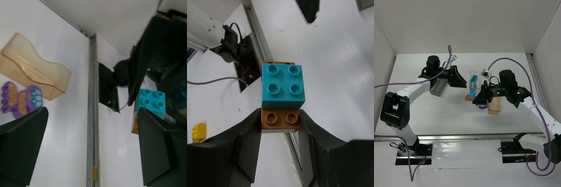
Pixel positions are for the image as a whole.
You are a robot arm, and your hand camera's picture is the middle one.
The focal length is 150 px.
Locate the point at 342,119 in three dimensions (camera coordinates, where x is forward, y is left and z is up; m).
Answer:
(0.336, -0.138, -0.059)

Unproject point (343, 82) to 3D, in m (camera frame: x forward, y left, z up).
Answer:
(0.351, -0.148, 0.027)

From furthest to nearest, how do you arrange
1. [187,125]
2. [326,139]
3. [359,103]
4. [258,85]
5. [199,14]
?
[187,125] → [258,85] → [199,14] → [359,103] → [326,139]

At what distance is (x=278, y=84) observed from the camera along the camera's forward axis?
0.368 feet

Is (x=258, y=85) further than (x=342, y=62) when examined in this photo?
Yes

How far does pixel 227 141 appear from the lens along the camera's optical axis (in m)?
0.072

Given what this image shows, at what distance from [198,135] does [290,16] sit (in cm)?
55.8

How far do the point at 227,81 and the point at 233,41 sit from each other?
20.7cm

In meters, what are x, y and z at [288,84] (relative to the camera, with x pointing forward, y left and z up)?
(0.113, -0.006, 0.006)

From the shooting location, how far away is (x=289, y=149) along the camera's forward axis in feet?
1.284

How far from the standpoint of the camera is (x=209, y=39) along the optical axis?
0.397 metres

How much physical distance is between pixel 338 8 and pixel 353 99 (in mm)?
252

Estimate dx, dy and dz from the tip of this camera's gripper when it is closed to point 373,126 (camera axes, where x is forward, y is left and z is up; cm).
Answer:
(14.9, -18.8, -4.8)

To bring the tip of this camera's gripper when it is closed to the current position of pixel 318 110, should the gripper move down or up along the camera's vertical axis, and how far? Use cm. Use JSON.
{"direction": "down", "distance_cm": 2.5}

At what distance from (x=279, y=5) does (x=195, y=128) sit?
569 mm

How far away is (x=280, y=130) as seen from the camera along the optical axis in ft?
0.404

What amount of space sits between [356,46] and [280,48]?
23.0cm

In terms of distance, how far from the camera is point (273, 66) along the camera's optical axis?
11.7cm

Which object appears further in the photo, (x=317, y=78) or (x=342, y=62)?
(x=317, y=78)

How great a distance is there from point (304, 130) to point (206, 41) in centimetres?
40.4

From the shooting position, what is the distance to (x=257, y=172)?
0.436 m

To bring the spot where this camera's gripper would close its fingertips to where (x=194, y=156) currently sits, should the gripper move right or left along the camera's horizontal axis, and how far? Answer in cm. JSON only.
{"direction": "left", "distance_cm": 2.5}

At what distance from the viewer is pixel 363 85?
1.062 ft

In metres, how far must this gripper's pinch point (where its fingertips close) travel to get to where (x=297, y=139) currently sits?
0.263

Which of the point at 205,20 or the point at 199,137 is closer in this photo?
the point at 205,20

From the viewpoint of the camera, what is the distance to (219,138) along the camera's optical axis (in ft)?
0.258

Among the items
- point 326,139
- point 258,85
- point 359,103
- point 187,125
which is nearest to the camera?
point 326,139
